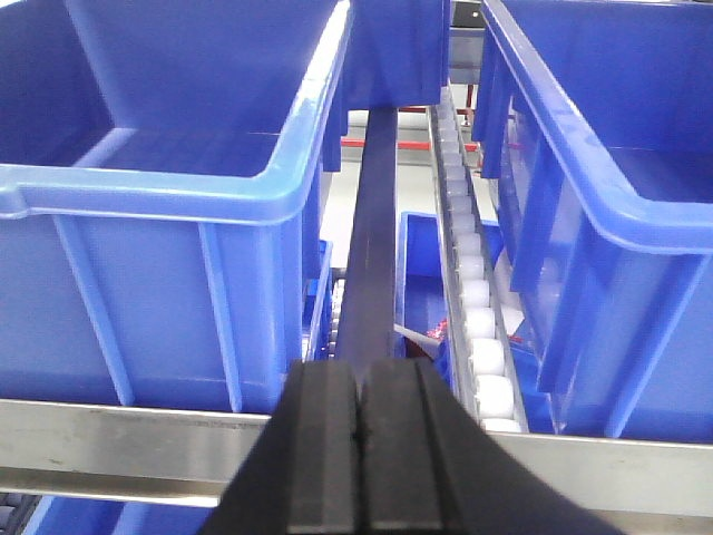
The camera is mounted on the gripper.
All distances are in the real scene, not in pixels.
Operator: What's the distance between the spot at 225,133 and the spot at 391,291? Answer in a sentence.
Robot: I'd say 39.1 cm.
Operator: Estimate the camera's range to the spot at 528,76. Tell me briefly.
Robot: Estimated at 37.3 cm.
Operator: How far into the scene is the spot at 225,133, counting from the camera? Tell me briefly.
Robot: Maybe 69.9 cm.
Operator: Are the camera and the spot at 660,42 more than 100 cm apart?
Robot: No.
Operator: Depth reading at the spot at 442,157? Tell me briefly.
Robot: About 66.3 cm from the camera.
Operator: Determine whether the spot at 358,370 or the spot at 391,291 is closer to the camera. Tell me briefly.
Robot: The spot at 358,370.
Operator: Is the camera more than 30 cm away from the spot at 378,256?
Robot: Yes.
